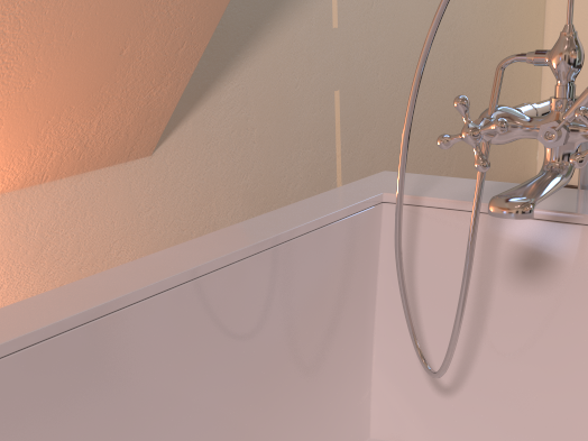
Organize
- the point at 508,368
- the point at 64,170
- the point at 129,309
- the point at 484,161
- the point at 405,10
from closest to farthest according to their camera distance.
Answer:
the point at 129,309 < the point at 484,161 < the point at 508,368 < the point at 64,170 < the point at 405,10

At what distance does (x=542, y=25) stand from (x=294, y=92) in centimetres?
178

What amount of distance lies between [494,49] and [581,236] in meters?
2.75

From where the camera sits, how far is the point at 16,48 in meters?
1.84

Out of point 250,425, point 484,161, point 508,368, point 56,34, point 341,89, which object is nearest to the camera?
point 484,161

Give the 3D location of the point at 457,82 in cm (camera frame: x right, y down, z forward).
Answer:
(61, -51, 381)

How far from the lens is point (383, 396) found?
156 cm

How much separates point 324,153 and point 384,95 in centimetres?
38

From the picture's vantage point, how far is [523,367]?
56.7 inches

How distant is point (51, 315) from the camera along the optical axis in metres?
1.05

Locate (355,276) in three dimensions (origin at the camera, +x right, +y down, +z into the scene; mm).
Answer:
(93, 86, 1518)

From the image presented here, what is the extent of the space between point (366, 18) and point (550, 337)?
6.60 feet

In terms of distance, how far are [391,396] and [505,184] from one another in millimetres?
374

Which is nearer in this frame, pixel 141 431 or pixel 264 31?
pixel 141 431

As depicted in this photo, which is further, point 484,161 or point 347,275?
point 347,275

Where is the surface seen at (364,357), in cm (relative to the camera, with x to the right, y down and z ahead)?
(11, 22, 156)

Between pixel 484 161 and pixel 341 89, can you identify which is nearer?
pixel 484 161

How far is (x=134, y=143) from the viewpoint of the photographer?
7.93 feet

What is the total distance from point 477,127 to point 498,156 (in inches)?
121

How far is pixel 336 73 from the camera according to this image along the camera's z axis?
10.4 ft

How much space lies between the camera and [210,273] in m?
1.24

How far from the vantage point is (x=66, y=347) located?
1050 millimetres

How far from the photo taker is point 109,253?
2.45 metres
